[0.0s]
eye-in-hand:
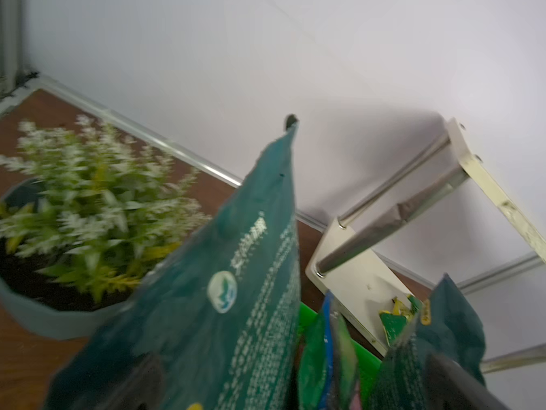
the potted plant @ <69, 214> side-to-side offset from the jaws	14.9 centimeters left
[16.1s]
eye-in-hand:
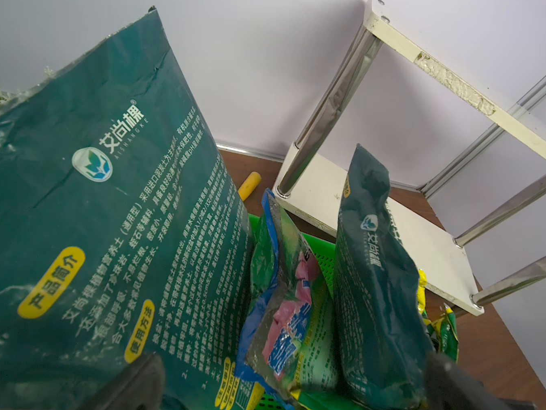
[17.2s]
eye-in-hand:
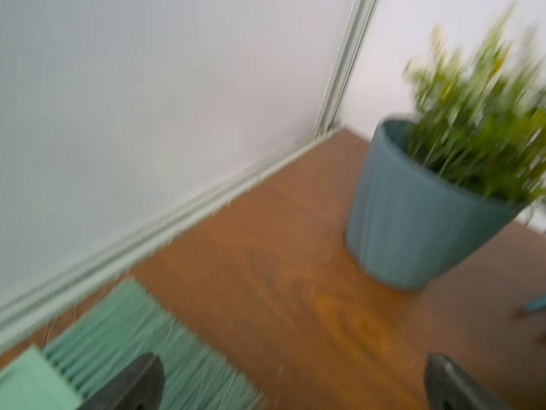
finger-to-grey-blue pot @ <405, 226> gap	16.4 centimeters
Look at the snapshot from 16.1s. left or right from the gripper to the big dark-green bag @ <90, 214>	left
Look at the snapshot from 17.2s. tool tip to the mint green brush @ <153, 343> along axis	5.6 centimeters
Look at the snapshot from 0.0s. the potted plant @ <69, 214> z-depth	18.5 centimeters
